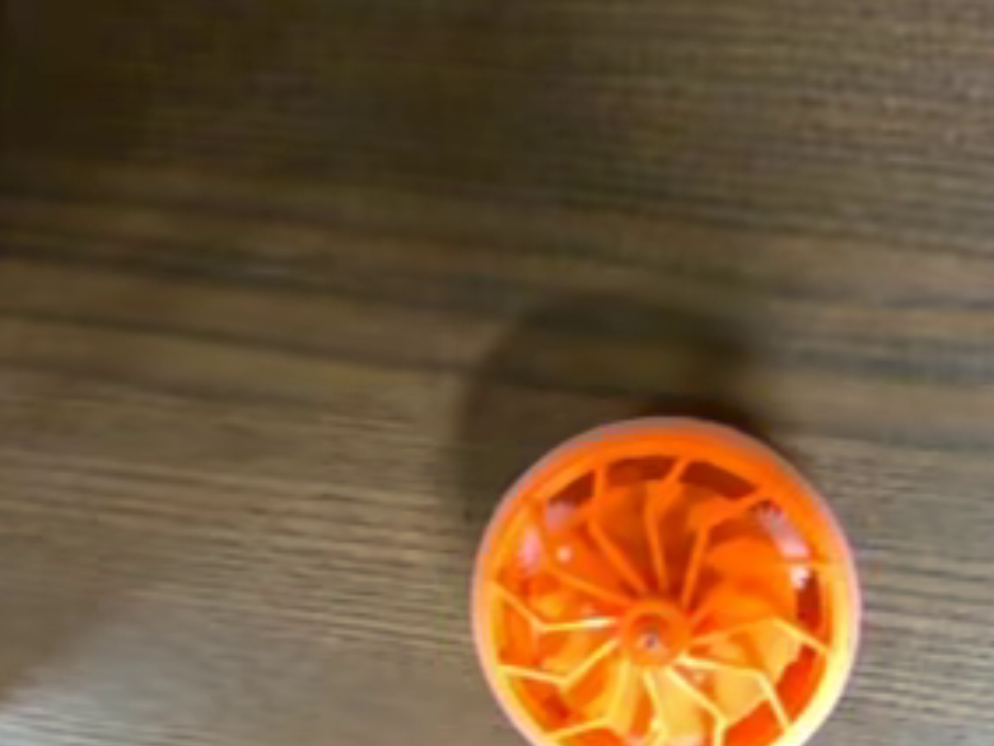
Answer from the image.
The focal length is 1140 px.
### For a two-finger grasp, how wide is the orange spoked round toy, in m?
0.051 m

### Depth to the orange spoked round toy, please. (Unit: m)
0.149 m

